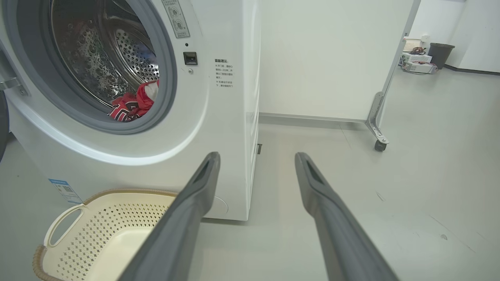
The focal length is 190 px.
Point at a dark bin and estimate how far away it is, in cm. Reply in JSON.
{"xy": [440, 50], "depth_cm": 205.1}
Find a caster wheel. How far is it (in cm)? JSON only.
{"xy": [381, 145], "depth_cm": 83.9}
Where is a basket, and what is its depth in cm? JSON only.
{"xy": [91, 254], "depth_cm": 43.6}
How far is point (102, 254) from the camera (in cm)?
46.0
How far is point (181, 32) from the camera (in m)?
0.289
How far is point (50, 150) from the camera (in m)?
0.434
